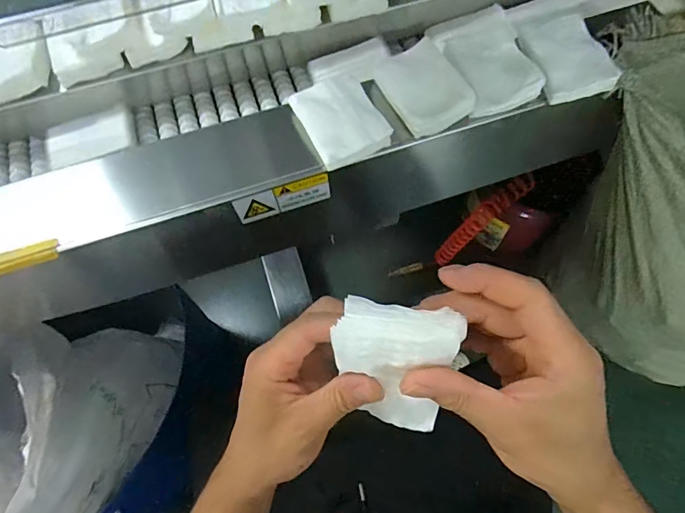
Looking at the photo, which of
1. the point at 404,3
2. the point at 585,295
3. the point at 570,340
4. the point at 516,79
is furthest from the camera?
the point at 585,295

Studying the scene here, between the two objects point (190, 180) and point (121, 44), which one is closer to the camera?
point (121, 44)

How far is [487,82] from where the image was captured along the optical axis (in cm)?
45.2

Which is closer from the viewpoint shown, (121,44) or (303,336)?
(303,336)

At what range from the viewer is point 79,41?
18.66 inches

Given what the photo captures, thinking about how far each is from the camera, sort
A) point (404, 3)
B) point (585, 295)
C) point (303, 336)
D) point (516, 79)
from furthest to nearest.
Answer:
point (585, 295), point (404, 3), point (516, 79), point (303, 336)

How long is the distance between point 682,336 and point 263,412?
29.94 inches

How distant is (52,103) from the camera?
0.519 meters

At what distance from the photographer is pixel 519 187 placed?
1.034 metres

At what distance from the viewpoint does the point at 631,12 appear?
1.600 ft

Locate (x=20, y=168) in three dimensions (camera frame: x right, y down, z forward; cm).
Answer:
(-40.8, -11.1, 54.2)

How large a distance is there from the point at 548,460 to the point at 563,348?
0.065 metres

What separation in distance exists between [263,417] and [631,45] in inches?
21.12

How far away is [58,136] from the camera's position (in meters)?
0.525

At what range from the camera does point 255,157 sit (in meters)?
0.559

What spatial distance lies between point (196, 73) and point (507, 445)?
0.562m

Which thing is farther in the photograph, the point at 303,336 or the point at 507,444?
the point at 303,336

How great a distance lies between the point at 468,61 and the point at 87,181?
453mm

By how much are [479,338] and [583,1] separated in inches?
20.35

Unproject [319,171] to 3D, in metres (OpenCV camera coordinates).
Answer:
(-0.024, -0.088, 0.443)

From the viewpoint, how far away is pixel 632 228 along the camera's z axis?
23.90 inches

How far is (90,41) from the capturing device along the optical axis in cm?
47.9

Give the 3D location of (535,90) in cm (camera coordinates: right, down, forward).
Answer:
(19.9, -17.3, 44.3)
